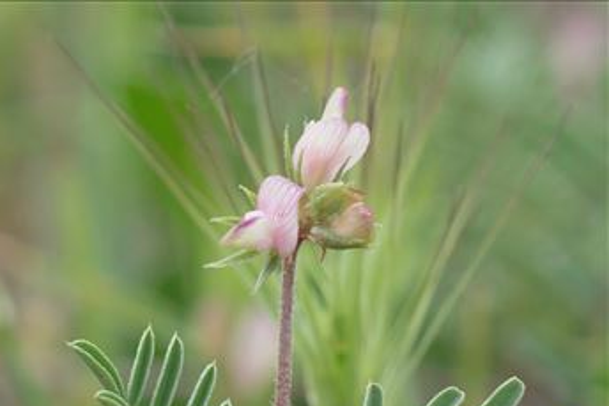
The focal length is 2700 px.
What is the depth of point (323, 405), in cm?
27.8
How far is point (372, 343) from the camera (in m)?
0.282
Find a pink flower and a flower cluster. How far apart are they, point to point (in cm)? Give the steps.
Pink flower: pixel (330, 144), depth: about 21.8 cm
Flower cluster: pixel (312, 192), depth: about 21.8 cm
Difference in the image plane: about 0.4 cm
Depth difference = 21.8 - 21.8 = 0.0 cm
Total distance = sqrt(difference in the image plane^2 + depth difference^2) = sqrt(0.4^2 + 0.0^2) = 0.4 cm
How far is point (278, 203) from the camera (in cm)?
21.6
